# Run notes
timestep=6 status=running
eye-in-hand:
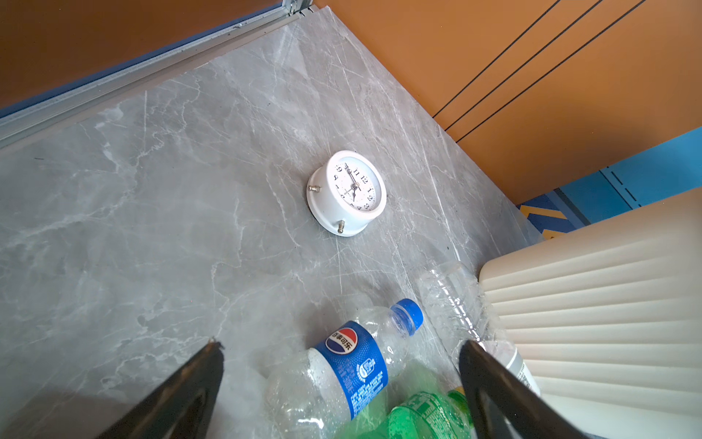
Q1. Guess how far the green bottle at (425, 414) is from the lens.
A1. 21.4 cm

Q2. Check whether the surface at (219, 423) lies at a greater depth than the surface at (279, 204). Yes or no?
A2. no

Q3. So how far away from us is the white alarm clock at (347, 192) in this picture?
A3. 27.2 cm

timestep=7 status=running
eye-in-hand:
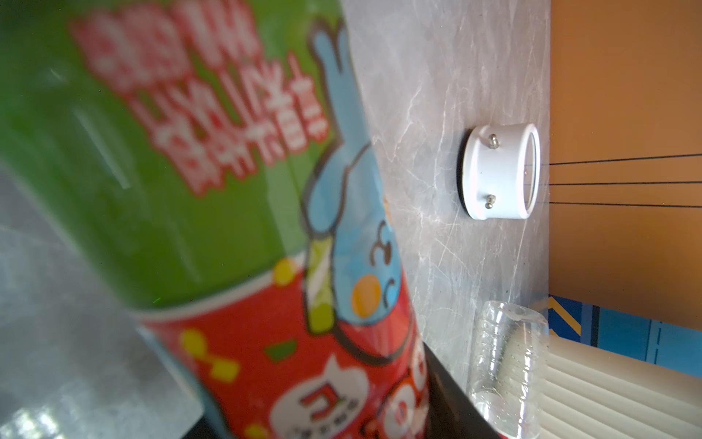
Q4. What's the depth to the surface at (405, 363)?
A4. 6.1 cm

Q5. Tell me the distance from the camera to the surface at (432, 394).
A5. 7.3 cm

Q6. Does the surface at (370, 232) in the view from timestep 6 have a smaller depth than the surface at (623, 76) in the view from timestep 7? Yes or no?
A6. yes

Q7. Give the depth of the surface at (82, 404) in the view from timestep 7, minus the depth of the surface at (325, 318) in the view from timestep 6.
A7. -16.7 cm

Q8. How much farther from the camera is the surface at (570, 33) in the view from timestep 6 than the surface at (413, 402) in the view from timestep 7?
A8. 30.0 cm

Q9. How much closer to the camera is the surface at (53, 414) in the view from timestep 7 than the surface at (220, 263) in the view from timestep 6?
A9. 14.2 cm

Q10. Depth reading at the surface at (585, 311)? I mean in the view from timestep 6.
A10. 25.9 cm

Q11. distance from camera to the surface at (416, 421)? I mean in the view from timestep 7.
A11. 6.2 cm

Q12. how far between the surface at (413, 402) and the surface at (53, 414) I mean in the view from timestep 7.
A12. 11.0 cm

